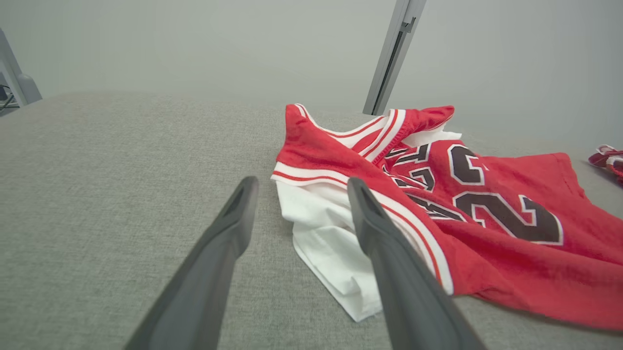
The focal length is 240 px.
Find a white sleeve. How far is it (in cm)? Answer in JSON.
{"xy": [314, 203], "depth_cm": 16.9}
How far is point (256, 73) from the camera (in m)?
0.632
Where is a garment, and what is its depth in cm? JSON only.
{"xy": [516, 242], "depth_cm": 16.6}
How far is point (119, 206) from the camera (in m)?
0.179
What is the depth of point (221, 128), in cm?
28.4
